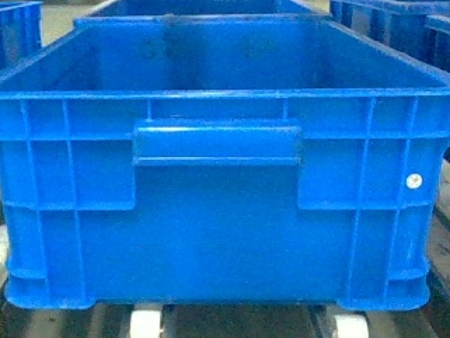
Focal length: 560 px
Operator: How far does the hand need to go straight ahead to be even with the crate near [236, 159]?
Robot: 0.232 meters
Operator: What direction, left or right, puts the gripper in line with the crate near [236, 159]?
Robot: right
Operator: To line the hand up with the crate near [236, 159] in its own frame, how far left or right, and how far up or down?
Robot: right by 0.024 meters; down by 0.085 meters
